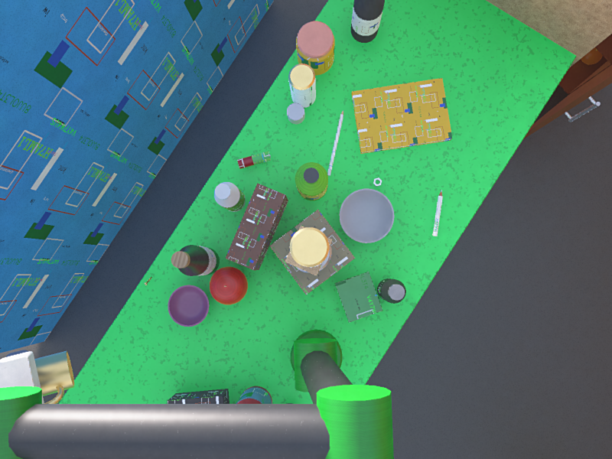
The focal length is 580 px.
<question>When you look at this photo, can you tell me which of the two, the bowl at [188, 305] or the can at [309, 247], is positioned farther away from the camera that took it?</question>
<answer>bowl</answer>
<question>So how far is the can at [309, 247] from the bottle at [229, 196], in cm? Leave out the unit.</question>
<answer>25</answer>
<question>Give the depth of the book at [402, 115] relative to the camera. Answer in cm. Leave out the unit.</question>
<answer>124</answer>
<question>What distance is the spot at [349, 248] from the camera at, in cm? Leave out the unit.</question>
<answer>124</answer>
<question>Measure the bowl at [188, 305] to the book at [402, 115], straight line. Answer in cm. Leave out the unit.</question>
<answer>61</answer>
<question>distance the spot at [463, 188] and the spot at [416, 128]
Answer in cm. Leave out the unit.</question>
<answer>17</answer>
